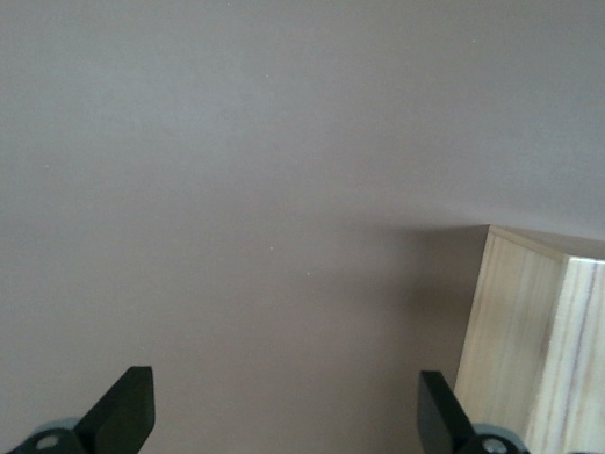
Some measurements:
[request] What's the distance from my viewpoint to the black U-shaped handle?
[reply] I don't see any black U-shaped handle in this image.
